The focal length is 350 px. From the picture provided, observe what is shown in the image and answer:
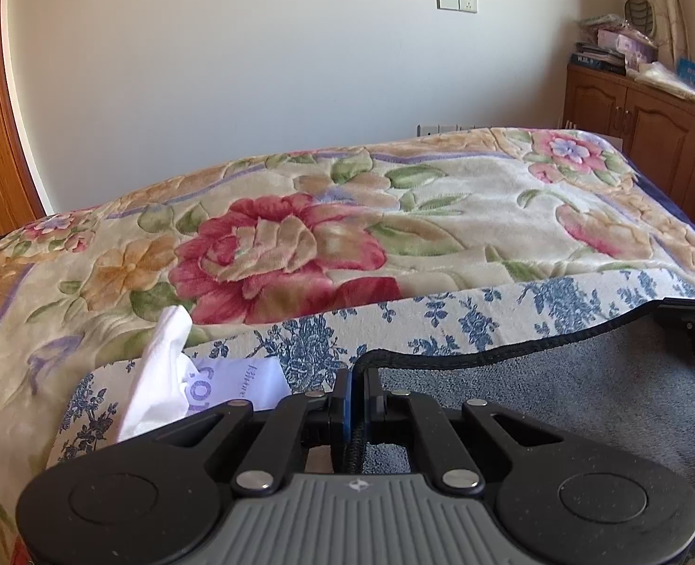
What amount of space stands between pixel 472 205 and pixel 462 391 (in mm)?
330

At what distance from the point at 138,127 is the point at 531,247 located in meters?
1.40

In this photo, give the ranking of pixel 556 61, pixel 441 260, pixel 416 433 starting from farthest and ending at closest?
1. pixel 556 61
2. pixel 441 260
3. pixel 416 433

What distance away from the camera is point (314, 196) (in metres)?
0.49

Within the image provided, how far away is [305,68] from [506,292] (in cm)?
117.7

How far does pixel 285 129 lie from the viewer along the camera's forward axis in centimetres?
123.3

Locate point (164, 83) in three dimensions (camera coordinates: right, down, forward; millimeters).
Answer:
(-691, -750, 1022)

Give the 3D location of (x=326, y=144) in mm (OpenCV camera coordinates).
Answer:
(-83, -542, 1294)

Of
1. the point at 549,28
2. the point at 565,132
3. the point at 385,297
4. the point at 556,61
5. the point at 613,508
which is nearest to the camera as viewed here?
the point at 613,508

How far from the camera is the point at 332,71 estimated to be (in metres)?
1.12

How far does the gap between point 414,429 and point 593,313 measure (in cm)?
26.1

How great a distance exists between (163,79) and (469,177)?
117.4cm

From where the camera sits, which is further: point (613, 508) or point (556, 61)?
point (556, 61)

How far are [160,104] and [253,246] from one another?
1.09m

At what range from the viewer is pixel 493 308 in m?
0.26

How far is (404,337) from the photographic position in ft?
0.83

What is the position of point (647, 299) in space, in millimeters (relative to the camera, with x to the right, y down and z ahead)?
(303, 13, 256)

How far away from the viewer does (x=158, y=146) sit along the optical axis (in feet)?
3.82

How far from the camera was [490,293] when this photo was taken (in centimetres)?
27.2

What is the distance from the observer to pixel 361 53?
1.08 metres

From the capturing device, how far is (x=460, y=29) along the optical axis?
41.13 inches
